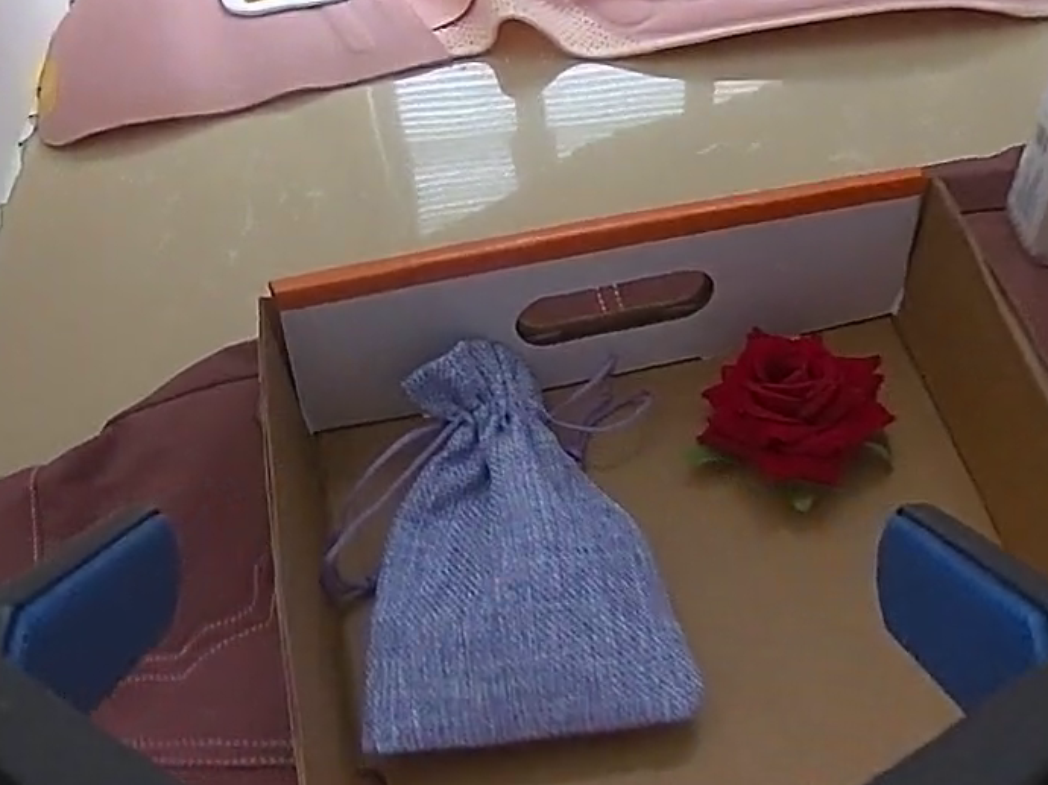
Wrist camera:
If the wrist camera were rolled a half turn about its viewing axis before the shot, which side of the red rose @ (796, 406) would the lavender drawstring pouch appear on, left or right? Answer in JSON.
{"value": "right"}
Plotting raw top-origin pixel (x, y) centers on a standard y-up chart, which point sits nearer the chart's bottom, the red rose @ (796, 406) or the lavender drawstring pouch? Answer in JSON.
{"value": "the red rose"}
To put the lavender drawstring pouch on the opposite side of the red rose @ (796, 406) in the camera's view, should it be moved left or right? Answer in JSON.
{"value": "right"}
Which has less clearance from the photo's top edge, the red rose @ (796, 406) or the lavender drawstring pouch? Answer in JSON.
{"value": "the red rose"}
